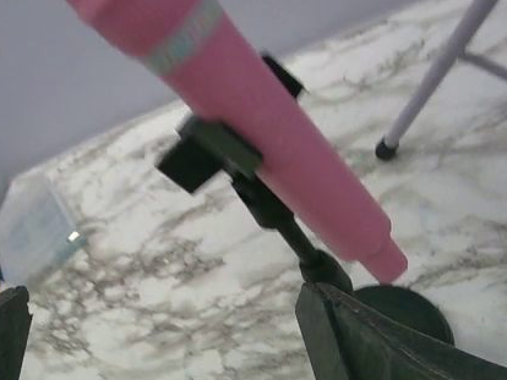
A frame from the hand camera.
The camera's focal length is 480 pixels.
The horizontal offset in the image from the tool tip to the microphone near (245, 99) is 0.028 meters right.
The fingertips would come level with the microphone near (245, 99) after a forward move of 0.075 meters.
